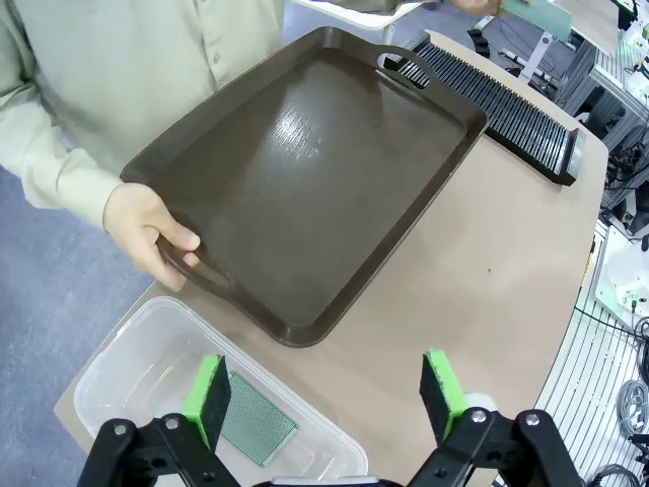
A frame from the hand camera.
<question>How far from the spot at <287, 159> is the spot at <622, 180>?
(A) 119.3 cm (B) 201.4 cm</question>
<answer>(B) 201.4 cm</answer>
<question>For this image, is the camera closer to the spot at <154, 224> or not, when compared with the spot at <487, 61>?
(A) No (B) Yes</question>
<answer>(B) Yes</answer>
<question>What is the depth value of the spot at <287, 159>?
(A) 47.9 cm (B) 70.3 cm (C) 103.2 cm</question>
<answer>(A) 47.9 cm</answer>
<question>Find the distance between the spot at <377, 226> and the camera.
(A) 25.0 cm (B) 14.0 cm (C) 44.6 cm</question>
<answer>(C) 44.6 cm</answer>
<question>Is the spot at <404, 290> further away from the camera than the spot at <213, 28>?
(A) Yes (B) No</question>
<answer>(A) Yes</answer>
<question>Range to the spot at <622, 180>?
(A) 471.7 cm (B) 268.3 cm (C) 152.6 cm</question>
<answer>(C) 152.6 cm</answer>
